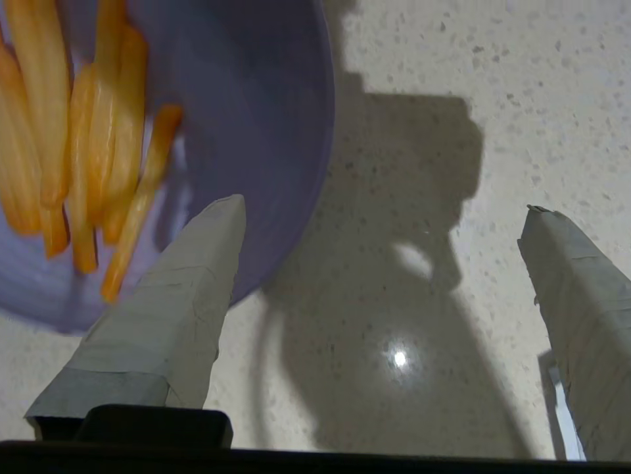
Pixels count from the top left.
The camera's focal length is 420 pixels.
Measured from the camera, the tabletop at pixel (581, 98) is 16.6 cm away.
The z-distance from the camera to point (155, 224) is 19.9 cm.
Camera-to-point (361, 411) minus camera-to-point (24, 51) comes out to 4.9 cm.
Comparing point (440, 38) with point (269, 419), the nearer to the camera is point (440, 38).
